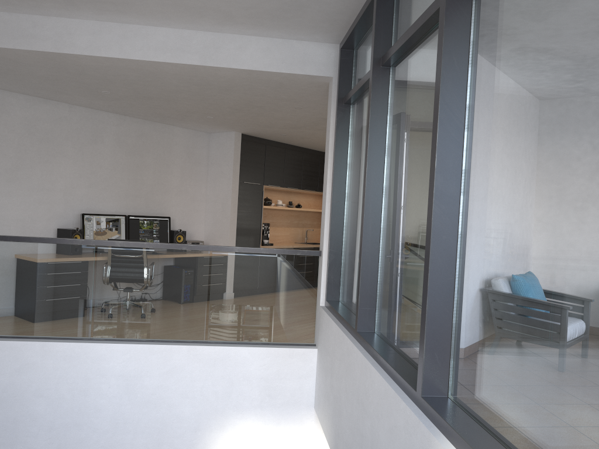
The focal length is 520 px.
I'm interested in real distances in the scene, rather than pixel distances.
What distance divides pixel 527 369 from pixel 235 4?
3364mm

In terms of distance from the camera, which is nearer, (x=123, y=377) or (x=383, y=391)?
(x=383, y=391)

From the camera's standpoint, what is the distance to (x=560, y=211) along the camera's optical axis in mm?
1567

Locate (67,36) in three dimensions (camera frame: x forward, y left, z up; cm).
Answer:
(446, 199, 162)

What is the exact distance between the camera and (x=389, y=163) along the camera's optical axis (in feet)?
11.1

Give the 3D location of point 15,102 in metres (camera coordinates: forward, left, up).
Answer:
(6.24, 3.41, 1.47)

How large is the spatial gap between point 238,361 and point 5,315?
2.08m

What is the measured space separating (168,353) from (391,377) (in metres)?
2.55

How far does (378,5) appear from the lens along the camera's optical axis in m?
3.46

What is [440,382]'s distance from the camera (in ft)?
7.49

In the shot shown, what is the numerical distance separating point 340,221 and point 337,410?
5.49ft

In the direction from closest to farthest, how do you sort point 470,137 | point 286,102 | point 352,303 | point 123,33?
point 470,137 < point 352,303 < point 123,33 < point 286,102

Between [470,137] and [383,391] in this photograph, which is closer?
[470,137]

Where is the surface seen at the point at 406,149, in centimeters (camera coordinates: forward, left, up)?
(306, -63, 44)

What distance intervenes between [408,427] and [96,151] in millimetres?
6109

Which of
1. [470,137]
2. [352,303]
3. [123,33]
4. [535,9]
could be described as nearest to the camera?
[535,9]

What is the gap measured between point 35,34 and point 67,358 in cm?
280

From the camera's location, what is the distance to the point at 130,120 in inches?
294

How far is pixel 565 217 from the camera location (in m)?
1.54

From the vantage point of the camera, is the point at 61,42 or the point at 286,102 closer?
the point at 61,42

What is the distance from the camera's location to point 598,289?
4.55 feet

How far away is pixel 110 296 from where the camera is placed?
4.65m

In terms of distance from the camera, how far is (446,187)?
2264 millimetres
